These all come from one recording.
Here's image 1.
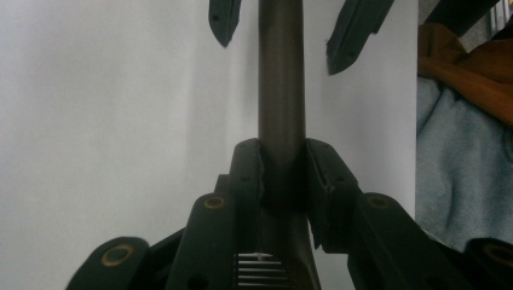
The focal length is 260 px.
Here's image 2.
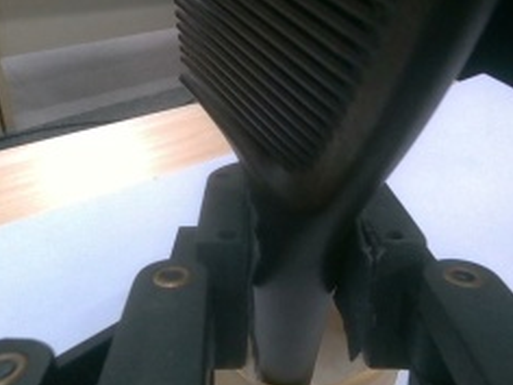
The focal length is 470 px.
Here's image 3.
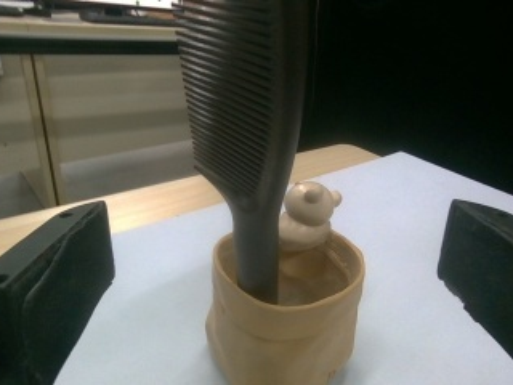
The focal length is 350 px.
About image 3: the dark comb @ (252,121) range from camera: 0.102 m
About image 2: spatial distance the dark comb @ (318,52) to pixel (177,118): 0.358 m
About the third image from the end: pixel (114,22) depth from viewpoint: 0.162 m
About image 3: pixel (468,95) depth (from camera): 0.972 m
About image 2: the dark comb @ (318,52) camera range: 0.062 m
